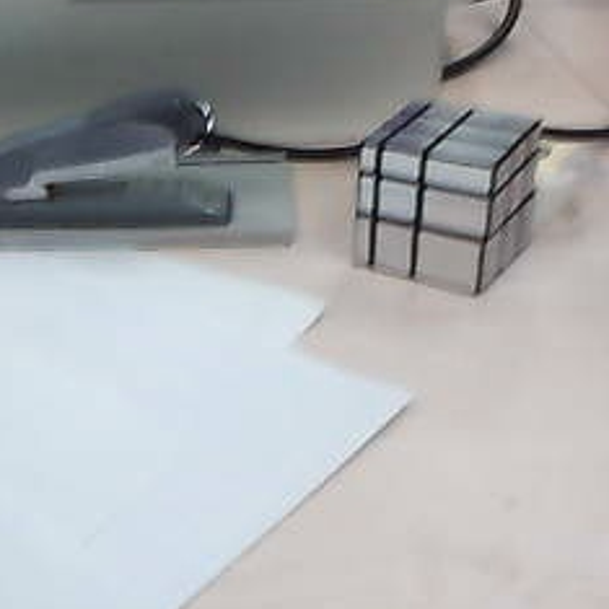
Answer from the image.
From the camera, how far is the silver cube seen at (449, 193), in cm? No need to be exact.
roughly 46cm

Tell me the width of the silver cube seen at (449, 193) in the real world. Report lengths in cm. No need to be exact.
roughly 8cm

